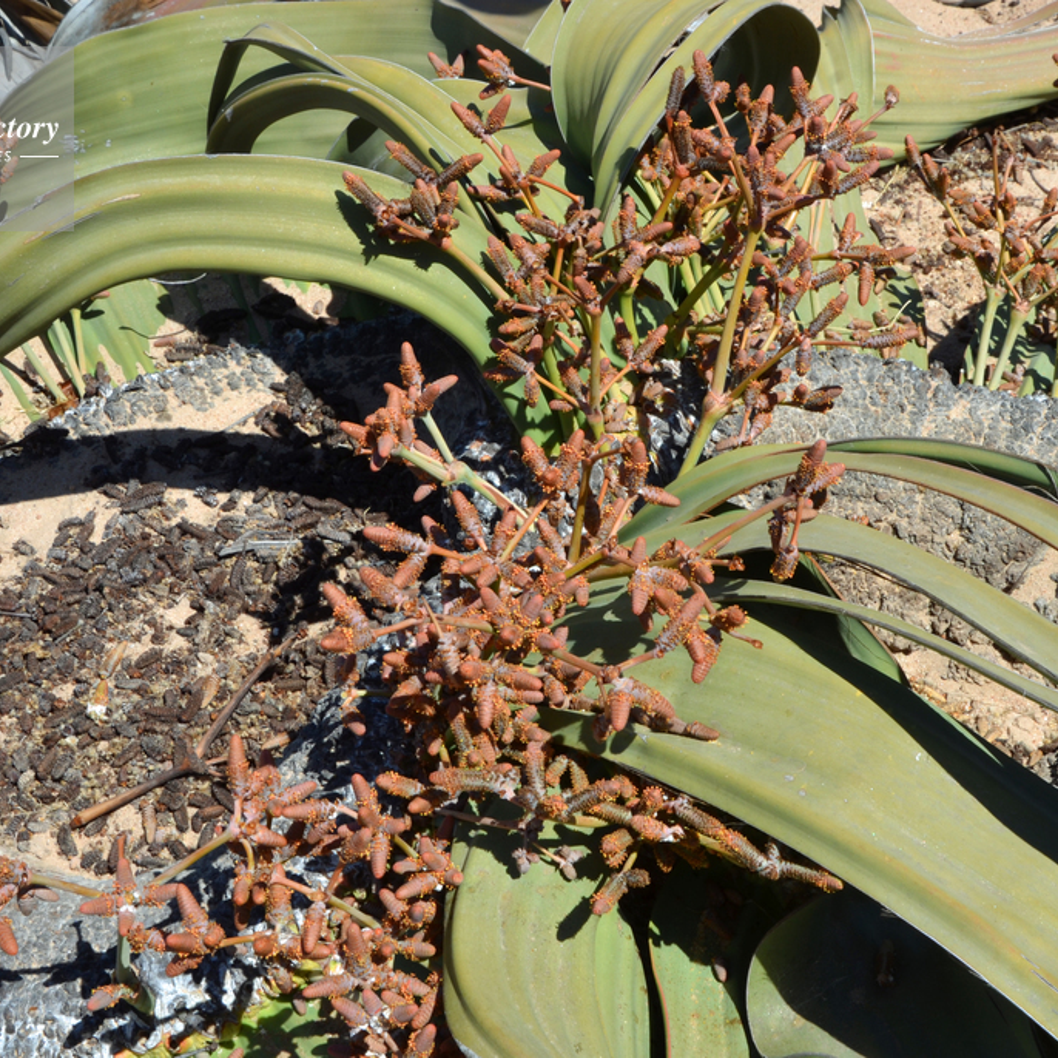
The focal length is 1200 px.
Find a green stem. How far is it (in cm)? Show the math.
Pixel: (733, 315)
Edges: (714, 395), (753, 229)
Apparent size = √((753 - 714)² + (395 - 229)²) = 171 px
Actual size ≈ 9.1 cm
Distance = focal length · actual size / apparent size = 1200 · 9.1 / 171 = 63.9 cm
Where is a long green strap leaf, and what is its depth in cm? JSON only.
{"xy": [138, 249], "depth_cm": 67.9}
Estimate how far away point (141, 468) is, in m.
0.874
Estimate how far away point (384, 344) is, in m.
0.940
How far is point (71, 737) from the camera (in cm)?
76.4
